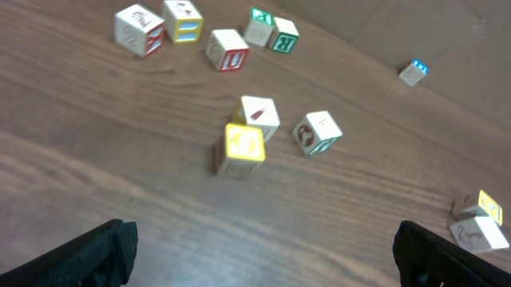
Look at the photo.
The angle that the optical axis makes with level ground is 48°.
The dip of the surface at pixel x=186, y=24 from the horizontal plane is 88°.
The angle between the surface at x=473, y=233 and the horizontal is 90°.
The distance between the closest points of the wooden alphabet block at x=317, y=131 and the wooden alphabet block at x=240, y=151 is 6 cm.
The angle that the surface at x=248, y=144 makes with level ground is 1°.
